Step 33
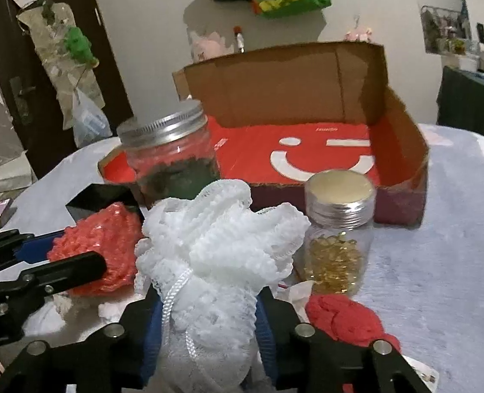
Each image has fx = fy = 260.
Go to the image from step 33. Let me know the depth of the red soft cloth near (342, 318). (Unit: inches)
4.6 in
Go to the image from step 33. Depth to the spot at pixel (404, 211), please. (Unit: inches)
7.3 in
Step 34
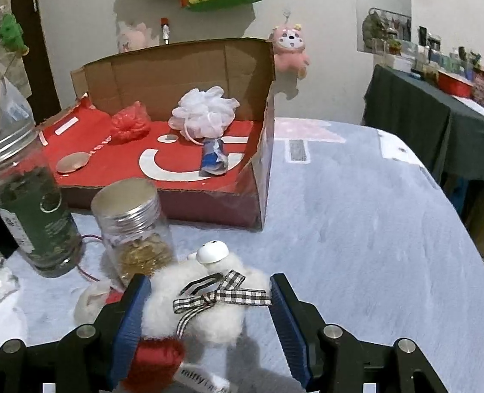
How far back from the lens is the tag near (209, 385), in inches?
4.5 in
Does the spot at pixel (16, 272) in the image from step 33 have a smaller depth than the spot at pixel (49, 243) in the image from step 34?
no
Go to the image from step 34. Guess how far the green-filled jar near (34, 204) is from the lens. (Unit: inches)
5.7 in
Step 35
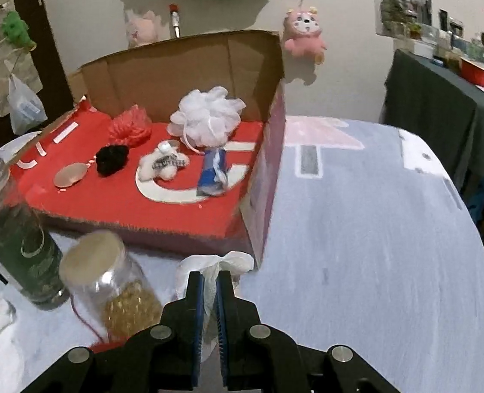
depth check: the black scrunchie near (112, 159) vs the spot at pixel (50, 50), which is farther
the spot at pixel (50, 50)
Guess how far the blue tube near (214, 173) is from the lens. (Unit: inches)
10.2 in
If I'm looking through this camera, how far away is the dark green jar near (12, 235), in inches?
5.0 in
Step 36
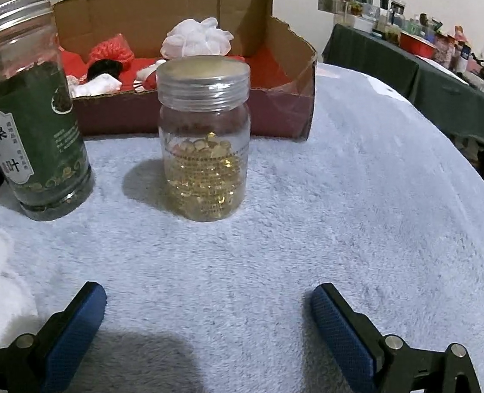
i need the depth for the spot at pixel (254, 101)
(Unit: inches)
6.8 in
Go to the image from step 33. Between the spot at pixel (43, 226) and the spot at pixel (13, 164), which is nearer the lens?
the spot at pixel (43, 226)
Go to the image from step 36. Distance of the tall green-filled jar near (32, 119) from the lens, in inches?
3.6 in
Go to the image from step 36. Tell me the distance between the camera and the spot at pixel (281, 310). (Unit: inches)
4.1 in
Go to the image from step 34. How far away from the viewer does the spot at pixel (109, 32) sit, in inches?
42.9 in
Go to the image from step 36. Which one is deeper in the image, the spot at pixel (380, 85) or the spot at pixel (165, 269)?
the spot at pixel (380, 85)
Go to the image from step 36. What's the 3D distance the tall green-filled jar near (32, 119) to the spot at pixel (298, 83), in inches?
6.2 in
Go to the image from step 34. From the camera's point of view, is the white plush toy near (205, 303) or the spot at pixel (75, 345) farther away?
the white plush toy near (205, 303)
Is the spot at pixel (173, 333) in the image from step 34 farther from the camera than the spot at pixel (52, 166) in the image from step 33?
no
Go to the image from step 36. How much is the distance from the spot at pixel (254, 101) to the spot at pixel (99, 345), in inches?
6.6 in
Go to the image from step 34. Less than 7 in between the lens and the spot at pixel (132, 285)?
yes
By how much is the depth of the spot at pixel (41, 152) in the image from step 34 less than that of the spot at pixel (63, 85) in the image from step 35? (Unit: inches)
44.7 in
